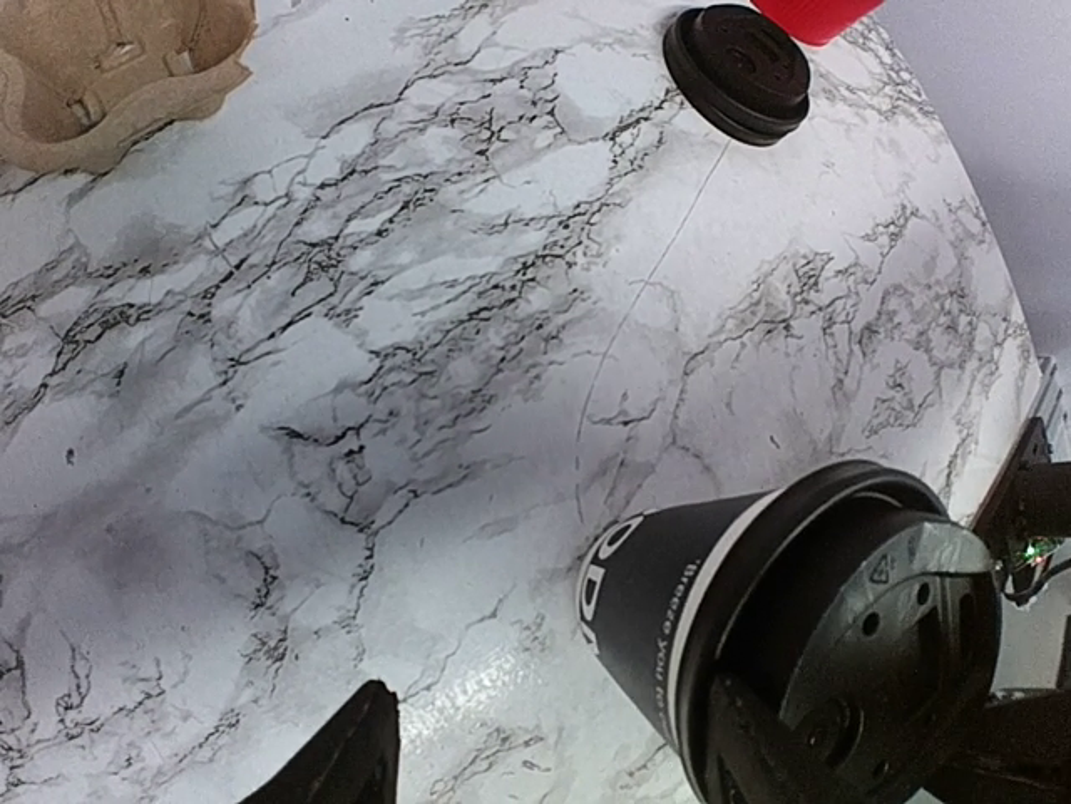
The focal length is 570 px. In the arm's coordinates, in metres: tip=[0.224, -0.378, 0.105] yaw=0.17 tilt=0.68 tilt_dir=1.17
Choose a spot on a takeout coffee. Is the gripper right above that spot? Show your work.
Takeout coffee: at (737, 578)
Going straight down, the gripper lands at: (437, 607)
Offset right in the picture ~ 0.029 m
Offset up in the picture ~ 0.023 m
Picture right, in the arm's axes = (cos(yaw), sin(yaw)) = (cos(0.17), sin(0.17)) = (0.986, 0.169)
Picture up, in the arm's axes = (-sin(yaw), cos(yaw)) = (-0.169, 0.986)
Move = offset right * picture right + offset up * picture up = 0.029 * (0.986, 0.169) + 0.023 * (-0.169, 0.986) = (0.025, 0.028) m
Goal = tip + move = (0.224, -0.378) + (0.025, 0.028) = (0.249, -0.350) m
Distance to move = sqrt(0.025**2 + 0.028**2) = 0.038 m
Lined up (within 0.02 m)? 0.038 >= 0.02, so no
